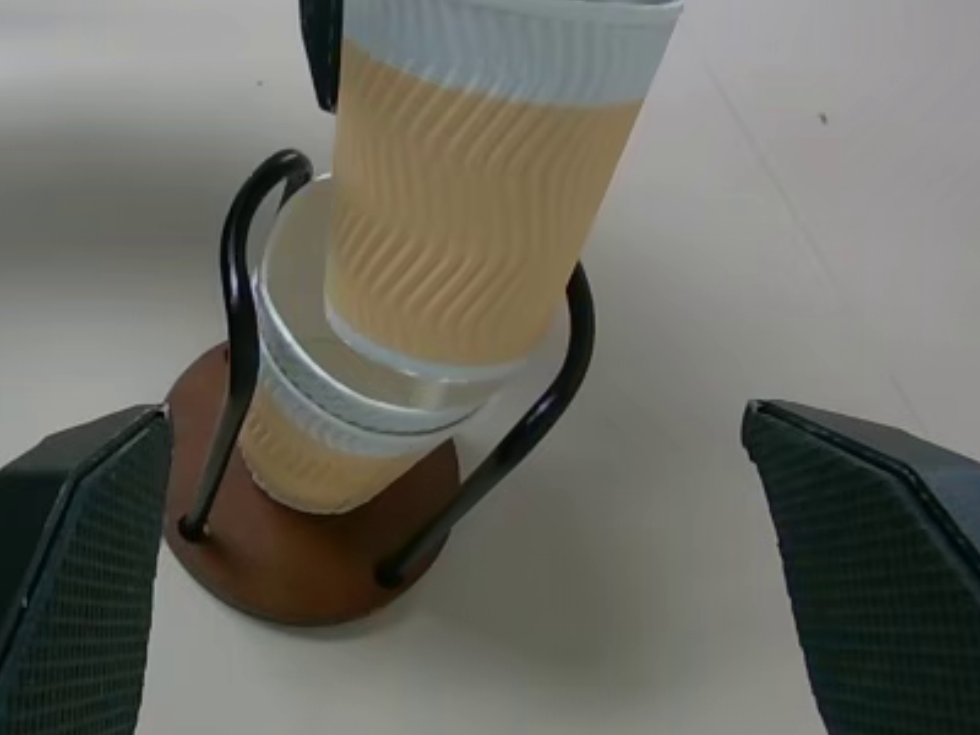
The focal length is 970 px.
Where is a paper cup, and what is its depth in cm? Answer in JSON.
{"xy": [498, 69], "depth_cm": 17.3}
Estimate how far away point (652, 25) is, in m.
0.175
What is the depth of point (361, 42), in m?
0.185
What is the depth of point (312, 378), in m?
0.232
